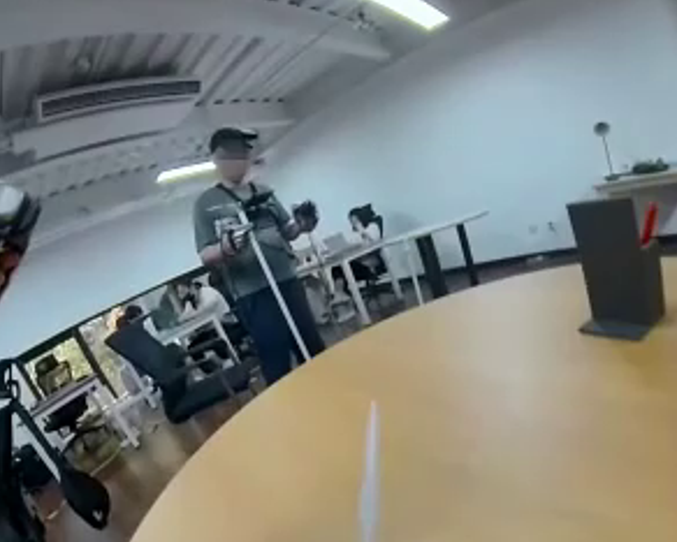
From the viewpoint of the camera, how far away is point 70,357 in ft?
14.129

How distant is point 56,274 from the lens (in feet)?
14.152

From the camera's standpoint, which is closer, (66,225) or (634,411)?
(634,411)

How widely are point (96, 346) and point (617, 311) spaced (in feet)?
19.192

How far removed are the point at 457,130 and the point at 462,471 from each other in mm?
4163

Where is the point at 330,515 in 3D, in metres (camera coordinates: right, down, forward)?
(-0.010, 0.207, 0.251)

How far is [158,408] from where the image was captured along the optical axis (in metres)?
3.817

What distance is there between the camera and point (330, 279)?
13.775ft

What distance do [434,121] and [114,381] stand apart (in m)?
5.539

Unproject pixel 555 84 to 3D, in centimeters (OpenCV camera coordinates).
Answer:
(202.6, -194.6, 306.8)

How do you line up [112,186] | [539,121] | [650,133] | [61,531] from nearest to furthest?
[61,531] → [650,133] → [539,121] → [112,186]

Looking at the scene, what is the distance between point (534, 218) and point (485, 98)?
54.13 inches

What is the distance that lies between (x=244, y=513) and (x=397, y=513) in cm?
17.1

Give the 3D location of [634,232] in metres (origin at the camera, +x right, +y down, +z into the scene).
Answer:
(0.309, -0.060, 0.311)

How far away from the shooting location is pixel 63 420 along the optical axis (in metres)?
3.256

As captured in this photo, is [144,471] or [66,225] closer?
[144,471]

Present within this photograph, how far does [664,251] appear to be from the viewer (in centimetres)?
253.1

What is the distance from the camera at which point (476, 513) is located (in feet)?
0.644

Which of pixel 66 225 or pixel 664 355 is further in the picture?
pixel 66 225

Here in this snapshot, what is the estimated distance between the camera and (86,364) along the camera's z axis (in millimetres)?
4442

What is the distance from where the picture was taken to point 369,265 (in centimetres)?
426.6

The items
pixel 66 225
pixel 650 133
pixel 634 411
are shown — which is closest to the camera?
pixel 634 411

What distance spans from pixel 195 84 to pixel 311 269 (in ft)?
7.036
